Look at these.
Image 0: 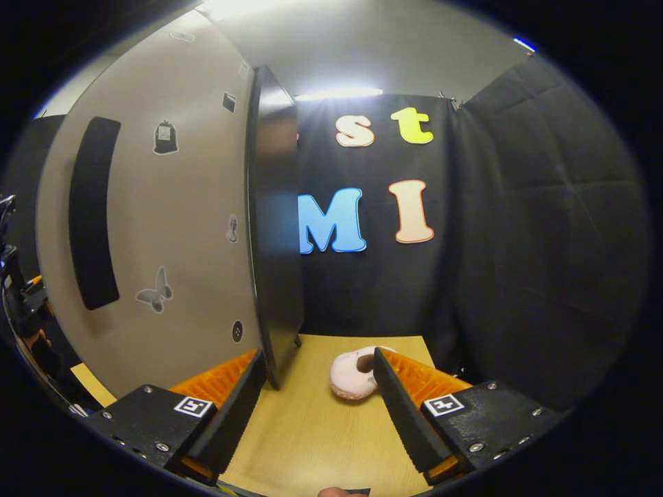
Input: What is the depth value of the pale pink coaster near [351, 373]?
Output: 43.3cm
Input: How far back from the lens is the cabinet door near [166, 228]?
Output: 17.8cm
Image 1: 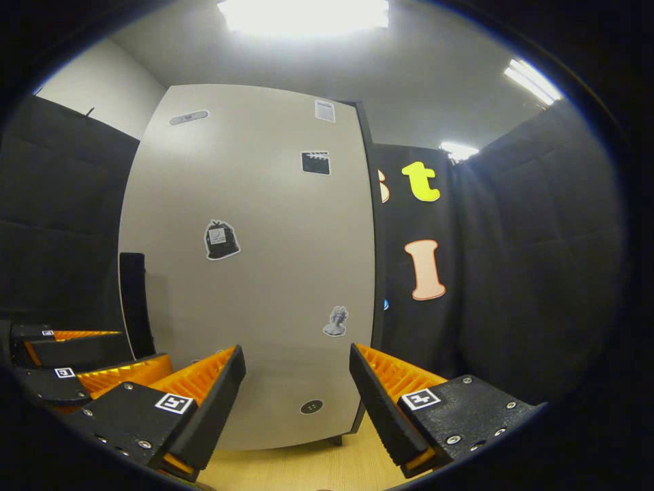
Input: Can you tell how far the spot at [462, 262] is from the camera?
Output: 88.3cm
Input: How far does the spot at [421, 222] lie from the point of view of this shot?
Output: 94.8cm
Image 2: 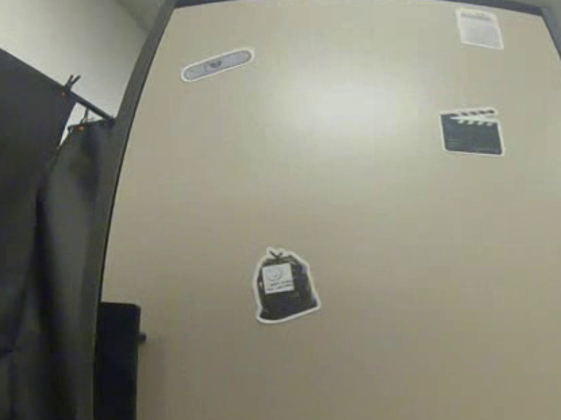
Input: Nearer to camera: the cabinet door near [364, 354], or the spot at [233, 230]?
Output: the cabinet door near [364, 354]
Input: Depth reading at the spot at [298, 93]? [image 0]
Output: 93.4cm
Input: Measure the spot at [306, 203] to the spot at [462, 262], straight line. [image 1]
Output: 92.5cm
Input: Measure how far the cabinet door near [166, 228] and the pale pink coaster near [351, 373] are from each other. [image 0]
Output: 48.5cm
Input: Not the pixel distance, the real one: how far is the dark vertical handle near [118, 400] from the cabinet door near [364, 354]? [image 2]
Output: 16.8cm
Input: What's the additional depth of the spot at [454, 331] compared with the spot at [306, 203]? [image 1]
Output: 52.4cm
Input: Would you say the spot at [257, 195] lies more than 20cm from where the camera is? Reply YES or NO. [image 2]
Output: YES
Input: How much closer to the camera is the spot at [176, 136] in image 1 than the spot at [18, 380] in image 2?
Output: 64.0cm
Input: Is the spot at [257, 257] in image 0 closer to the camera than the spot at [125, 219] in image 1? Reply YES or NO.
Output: NO
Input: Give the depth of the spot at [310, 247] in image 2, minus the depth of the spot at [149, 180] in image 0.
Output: 13.7cm
